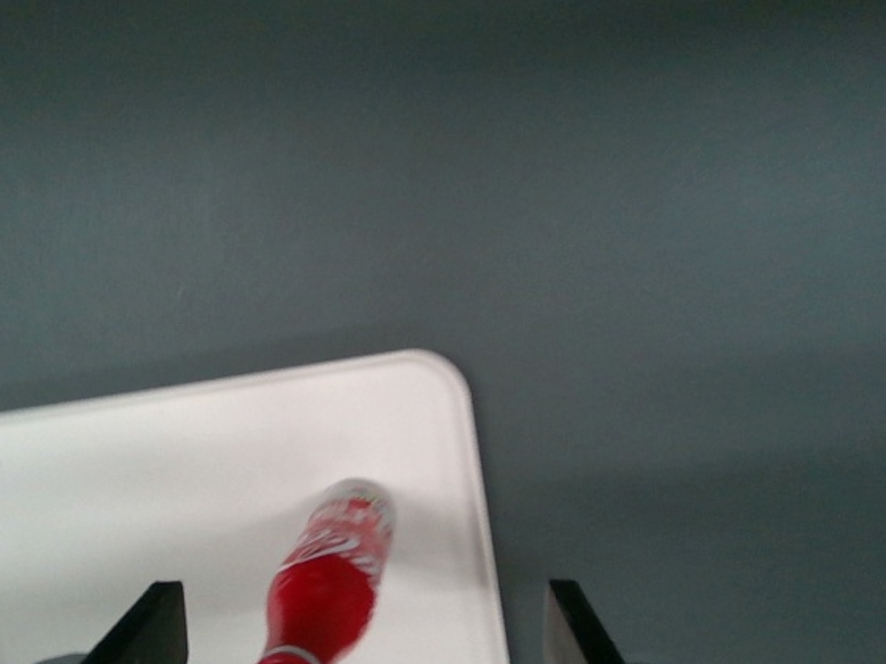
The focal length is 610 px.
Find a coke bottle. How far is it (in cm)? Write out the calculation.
Pixel: (319, 612)
Edge pixels: (266, 596), (366, 629)
Span in the image = sqrt((366 - 266)**2 + (629 - 596)**2) = 105 px
Real span ~ 4.3 cm
Depth = focal length * real span / span in the image = 610 * 4.3 / 105 = 25.0 cm
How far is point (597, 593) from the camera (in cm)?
37.4
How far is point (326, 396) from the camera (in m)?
0.361
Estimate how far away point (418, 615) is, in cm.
38.1
